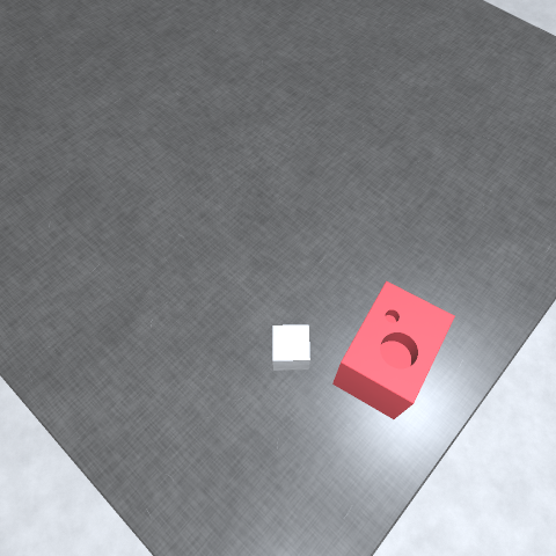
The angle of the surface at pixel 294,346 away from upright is 90 deg.
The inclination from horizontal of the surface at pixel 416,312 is 0 deg.
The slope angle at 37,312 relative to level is 0 deg.
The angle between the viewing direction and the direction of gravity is 26 deg.
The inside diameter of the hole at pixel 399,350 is 1.2 in.
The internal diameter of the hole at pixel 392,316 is 0.5 in.
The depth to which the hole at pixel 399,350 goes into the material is 0.9 in.
